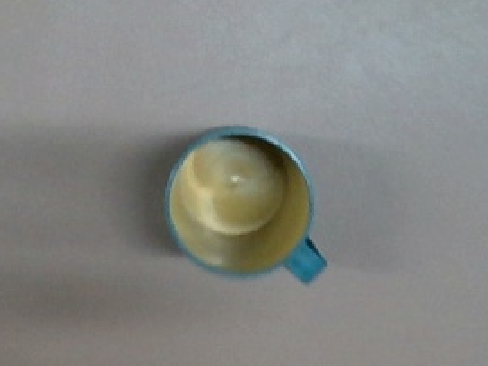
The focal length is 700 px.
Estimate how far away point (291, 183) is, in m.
0.45
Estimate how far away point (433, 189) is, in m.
0.47
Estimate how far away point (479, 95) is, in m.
0.45
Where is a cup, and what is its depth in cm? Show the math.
Location: (237, 198)
Endpoints: (165, 194), (313, 208)
Span in the image = √((313 − 165)² + (208 − 194)²) = 149 px
Real span ≈ 9.7 cm
Depth = focal length × real span ÷ span in the image = 700 × 9.7 ÷ 149 = 45.6 cm
